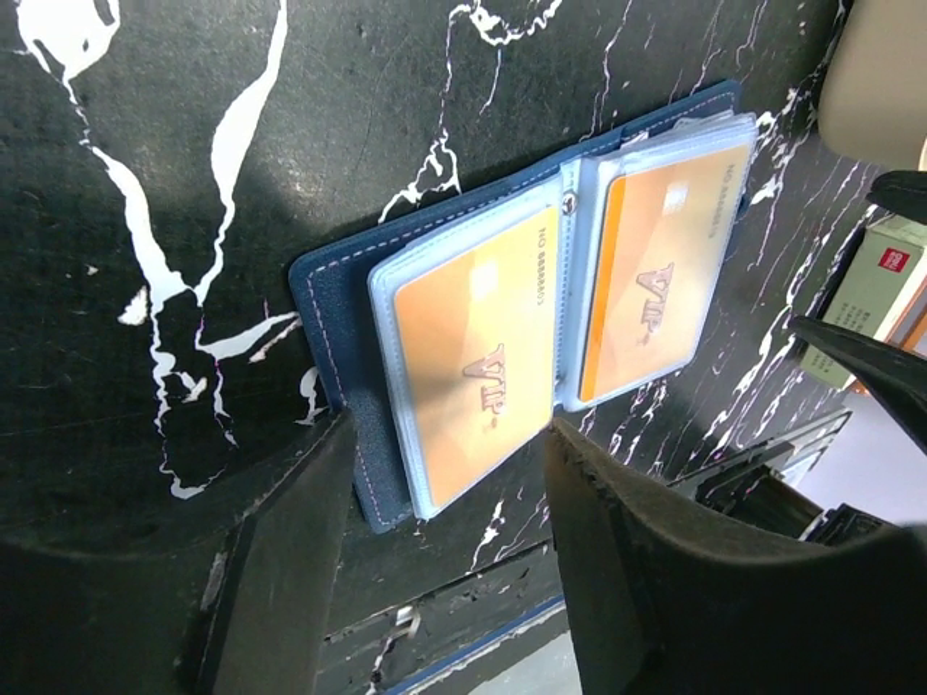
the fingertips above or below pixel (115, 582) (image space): above
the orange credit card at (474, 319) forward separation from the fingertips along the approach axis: 0.02 meters
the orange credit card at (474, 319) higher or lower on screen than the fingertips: higher
